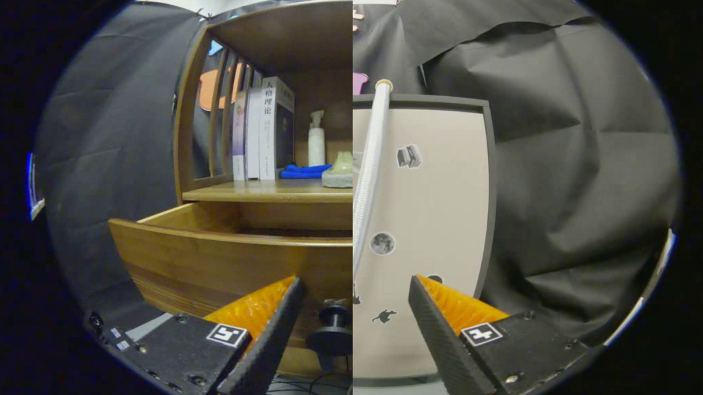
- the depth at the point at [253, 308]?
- Approximately 9.8 cm.
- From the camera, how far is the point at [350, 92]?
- I'd estimate 55.8 cm.
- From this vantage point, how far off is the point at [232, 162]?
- 44.0 cm, roughly.
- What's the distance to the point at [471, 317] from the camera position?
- I'd say 8.1 cm.
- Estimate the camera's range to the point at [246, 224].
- It's about 44.8 cm away.
